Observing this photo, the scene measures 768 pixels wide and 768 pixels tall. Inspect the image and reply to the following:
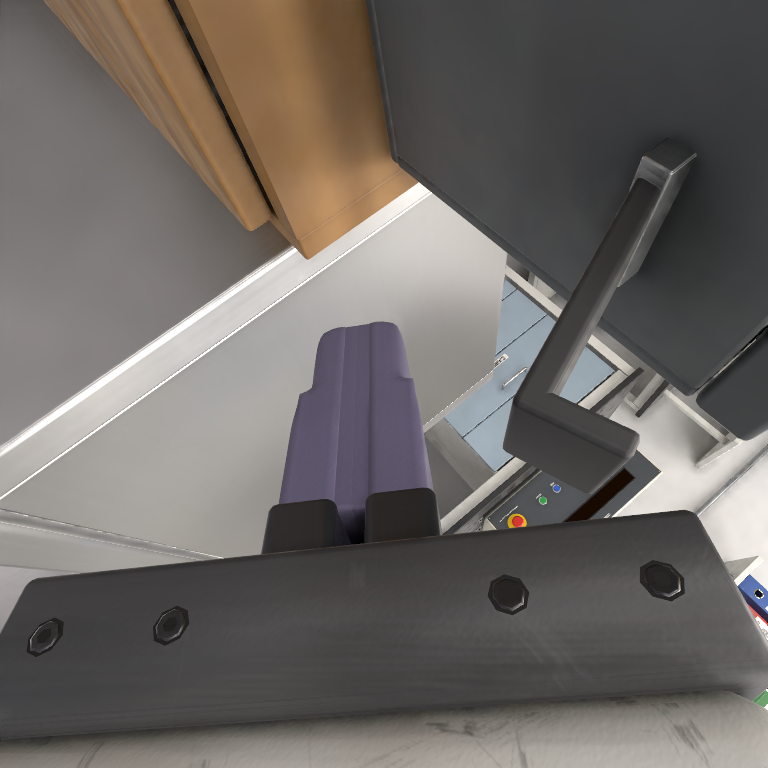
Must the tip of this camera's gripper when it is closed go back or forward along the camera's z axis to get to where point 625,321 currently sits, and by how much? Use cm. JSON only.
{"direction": "forward", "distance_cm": 6.9}

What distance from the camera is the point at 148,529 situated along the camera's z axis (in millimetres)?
503

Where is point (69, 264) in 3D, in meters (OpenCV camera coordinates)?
(-0.245, -0.093, 0.380)

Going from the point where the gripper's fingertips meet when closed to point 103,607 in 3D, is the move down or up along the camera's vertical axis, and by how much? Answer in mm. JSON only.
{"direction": "down", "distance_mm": 31}

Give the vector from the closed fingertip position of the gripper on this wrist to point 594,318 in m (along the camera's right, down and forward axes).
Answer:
(0.057, -0.016, -0.007)

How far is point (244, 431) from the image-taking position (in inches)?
19.12

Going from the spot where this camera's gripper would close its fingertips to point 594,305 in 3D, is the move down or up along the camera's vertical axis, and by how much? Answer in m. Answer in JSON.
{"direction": "up", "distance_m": 0.019}

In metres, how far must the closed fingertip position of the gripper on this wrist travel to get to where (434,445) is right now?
2.417

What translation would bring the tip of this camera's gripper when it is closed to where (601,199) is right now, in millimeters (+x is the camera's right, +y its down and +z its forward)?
(79, -63, 38)

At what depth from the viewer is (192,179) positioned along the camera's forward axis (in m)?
0.400

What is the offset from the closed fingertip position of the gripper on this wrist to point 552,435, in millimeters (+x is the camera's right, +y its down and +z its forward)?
(44, 14, -12)

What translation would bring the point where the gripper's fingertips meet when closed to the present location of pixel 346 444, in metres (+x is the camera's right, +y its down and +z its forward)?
(-0.004, 0.012, -0.041)

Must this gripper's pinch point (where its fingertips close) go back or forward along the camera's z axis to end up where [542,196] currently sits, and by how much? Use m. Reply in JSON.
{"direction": "forward", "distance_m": 0.062}

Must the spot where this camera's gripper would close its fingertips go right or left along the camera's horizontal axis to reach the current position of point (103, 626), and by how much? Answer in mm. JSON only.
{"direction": "left", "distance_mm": 34}

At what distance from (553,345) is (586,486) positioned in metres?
0.044

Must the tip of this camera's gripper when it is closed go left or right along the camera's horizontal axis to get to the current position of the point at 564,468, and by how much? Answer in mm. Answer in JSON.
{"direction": "right", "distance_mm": 53}

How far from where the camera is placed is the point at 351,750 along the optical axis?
5.0 centimetres

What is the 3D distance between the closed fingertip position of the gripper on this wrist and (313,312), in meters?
0.302

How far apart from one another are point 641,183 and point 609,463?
3.18 inches
